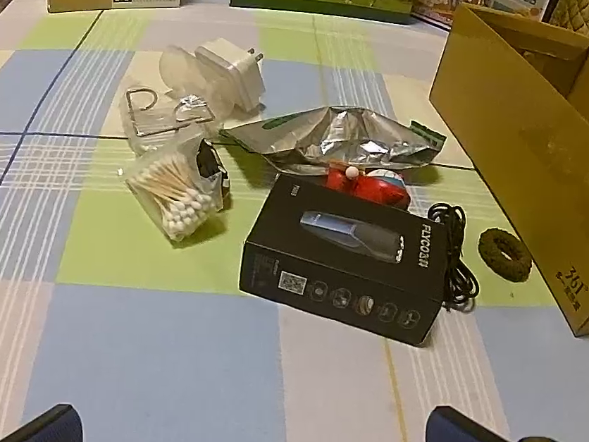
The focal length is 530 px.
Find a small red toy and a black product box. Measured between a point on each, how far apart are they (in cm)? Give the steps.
Small red toy: at (383, 186), depth ≈ 37.6 cm
Black product box: at (329, 253), depth ≈ 31.6 cm
Offset across the image ≈ 7.3 cm
Depth offset = 37.6 − 31.6 = 6.0 cm
Total distance = √(offset across the image² + depth offset²) = √(7.3² + 6.0²) = 9.4 cm
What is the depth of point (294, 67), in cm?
56.1
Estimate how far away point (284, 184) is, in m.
0.356
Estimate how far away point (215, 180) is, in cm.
36.2
